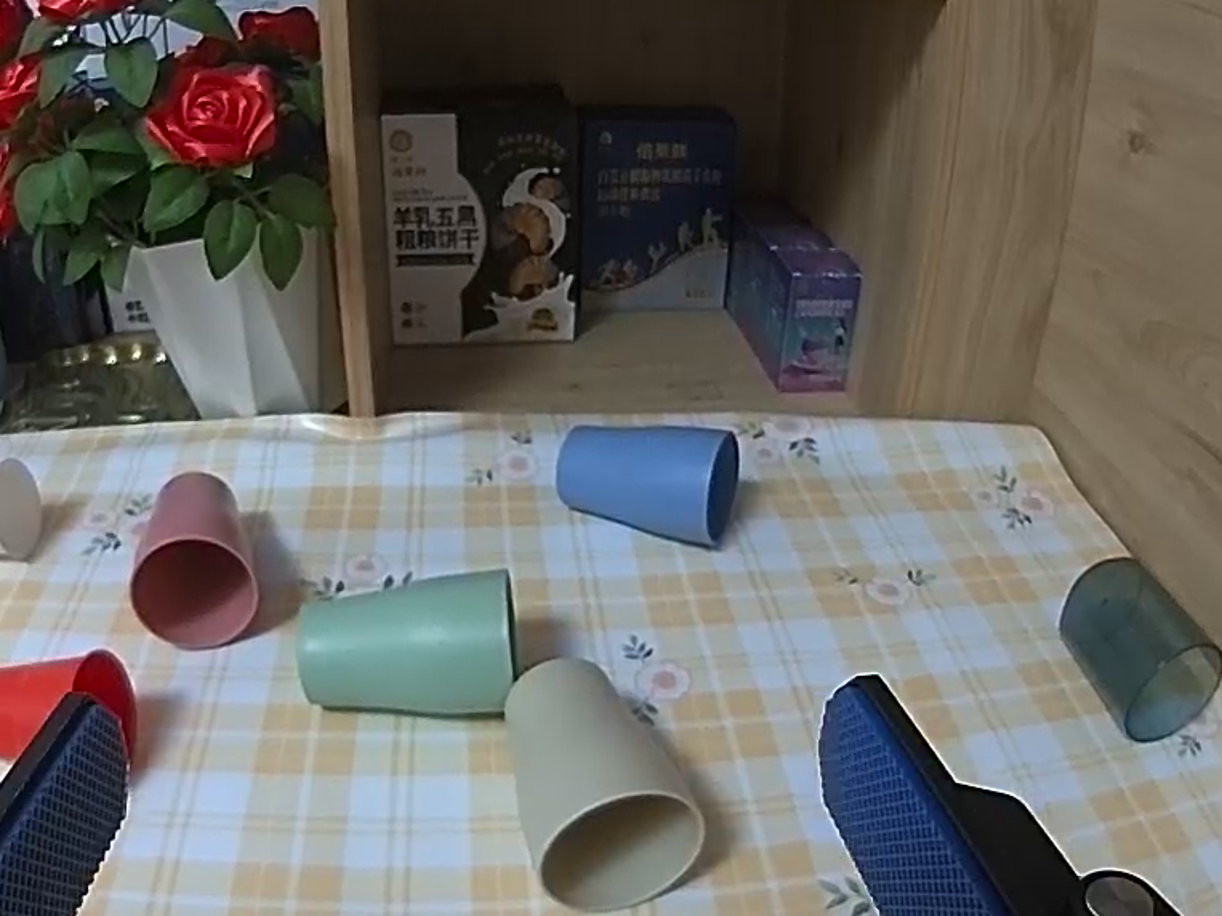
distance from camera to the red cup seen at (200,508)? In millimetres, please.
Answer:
551 mm
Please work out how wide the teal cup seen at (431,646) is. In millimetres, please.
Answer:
63 mm
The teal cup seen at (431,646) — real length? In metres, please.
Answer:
0.11 m
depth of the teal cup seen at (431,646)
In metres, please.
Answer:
0.46 m
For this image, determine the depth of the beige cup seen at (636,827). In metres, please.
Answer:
0.41 m
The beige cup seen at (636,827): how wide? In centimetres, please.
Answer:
7 cm
